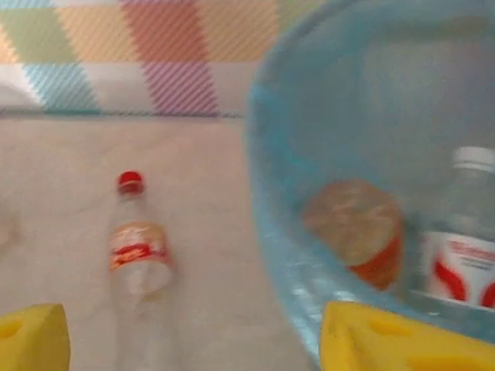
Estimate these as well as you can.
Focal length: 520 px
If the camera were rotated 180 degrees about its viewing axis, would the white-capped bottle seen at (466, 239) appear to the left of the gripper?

yes

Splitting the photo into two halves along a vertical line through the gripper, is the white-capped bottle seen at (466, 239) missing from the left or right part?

left

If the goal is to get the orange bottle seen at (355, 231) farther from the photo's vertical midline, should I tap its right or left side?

left

